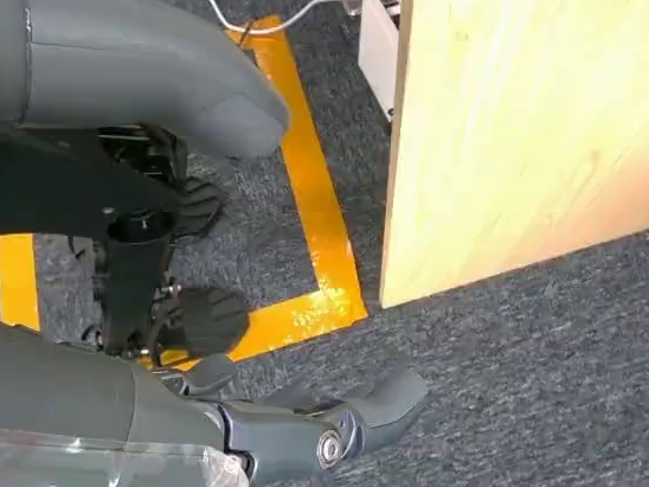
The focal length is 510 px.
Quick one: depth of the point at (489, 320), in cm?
approx. 73.5 centimetres
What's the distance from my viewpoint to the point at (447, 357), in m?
approx. 0.717 metres
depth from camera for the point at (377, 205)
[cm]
approx. 82.5 centimetres
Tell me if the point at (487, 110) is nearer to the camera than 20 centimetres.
no
